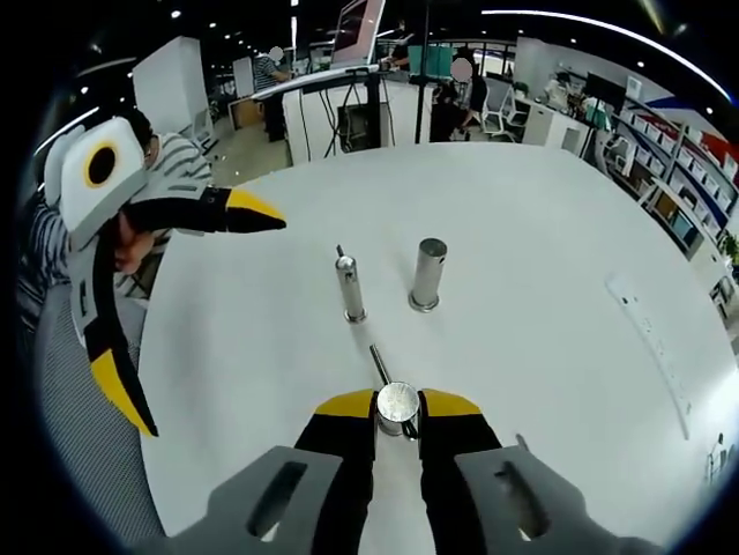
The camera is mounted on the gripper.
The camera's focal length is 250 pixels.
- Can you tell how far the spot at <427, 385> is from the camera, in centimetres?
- 17 centimetres
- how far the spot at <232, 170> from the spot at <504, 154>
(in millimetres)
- 2833 millimetres
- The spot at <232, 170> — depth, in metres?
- 2.19 metres
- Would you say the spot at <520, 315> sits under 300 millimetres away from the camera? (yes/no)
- yes
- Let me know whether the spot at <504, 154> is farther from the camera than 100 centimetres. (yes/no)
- no
